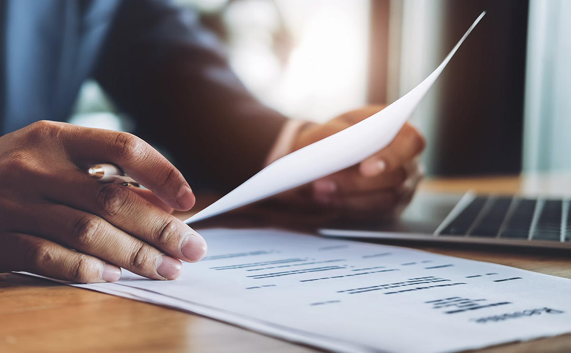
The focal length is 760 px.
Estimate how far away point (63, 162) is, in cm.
43.5
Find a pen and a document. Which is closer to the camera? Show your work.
Pen: at (111, 174), depth: about 42.3 cm
Document: at (330, 148), depth: about 46.6 cm
Depths: 42.3 < 46.6
Answer: pen
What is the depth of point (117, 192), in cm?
43.4
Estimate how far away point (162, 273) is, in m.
0.431
